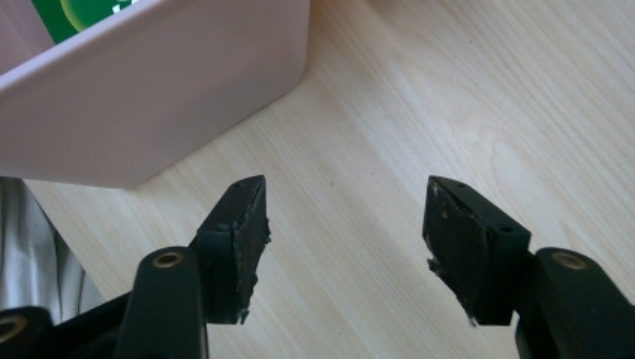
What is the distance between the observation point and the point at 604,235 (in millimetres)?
212

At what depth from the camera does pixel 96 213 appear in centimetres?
19.8

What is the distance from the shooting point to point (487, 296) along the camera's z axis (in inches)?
2.87

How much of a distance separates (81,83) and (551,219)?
0.843 ft

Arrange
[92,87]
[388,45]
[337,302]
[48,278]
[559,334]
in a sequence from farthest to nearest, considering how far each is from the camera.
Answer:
[48,278] → [388,45] → [337,302] → [92,87] → [559,334]

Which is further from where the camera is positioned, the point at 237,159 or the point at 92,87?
the point at 237,159

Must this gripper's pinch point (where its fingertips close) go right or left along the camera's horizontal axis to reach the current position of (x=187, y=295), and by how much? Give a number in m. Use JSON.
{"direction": "left", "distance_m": 0.032}

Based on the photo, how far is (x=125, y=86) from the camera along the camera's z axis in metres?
0.10

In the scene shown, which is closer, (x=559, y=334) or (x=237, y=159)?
(x=559, y=334)

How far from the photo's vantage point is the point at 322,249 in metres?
0.20

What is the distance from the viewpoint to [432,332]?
20.0cm

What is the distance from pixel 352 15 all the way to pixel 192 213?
0.17 m

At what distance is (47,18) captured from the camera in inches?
5.23

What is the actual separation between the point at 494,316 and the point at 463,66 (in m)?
0.19

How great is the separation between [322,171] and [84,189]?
14.7 cm

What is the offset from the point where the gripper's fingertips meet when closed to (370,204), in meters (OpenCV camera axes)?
(0.025, 0.009, 0.094)

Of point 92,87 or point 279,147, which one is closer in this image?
point 92,87

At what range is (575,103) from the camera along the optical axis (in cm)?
22.2

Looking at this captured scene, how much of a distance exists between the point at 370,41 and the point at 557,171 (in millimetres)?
153

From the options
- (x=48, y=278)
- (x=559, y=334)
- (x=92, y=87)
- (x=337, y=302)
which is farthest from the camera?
(x=48, y=278)

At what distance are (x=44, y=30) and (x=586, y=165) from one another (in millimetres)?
367

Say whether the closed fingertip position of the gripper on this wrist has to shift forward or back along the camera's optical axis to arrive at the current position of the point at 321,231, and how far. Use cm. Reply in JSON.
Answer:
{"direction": "forward", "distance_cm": 9.1}

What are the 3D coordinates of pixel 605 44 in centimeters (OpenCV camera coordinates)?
(20.3, -9.5, 22.8)

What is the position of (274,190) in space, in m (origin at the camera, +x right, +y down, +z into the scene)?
(-0.026, 0.007, 0.205)

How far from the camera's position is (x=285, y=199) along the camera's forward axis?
0.670 ft

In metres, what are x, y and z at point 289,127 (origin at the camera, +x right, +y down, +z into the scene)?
(-0.017, -0.033, 0.209)

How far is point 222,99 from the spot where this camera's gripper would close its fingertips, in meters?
0.09
